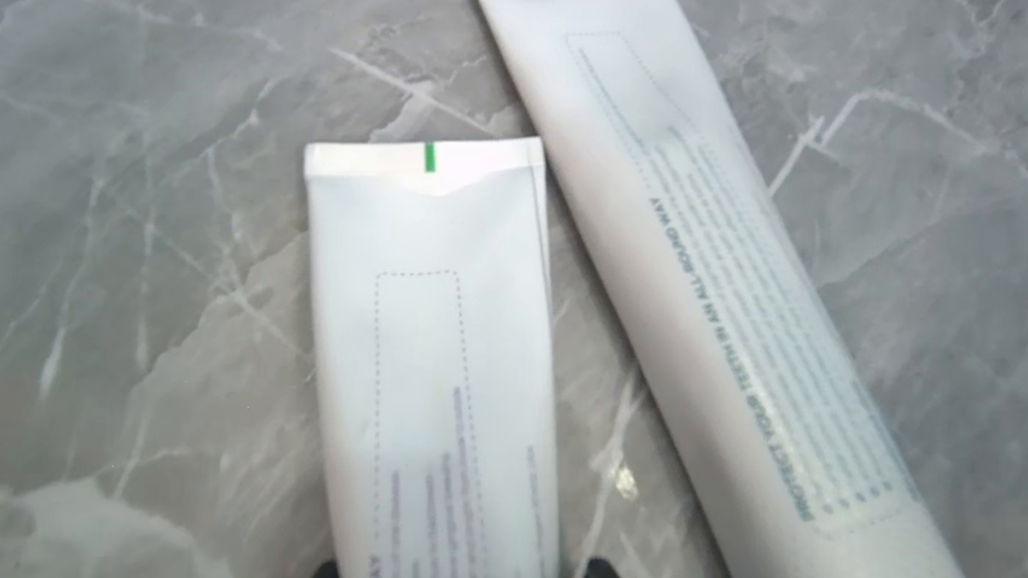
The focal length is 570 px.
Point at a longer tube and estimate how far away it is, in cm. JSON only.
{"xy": [731, 314], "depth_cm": 10.6}
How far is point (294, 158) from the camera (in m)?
0.120
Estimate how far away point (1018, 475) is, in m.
0.119
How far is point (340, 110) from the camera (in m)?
0.124
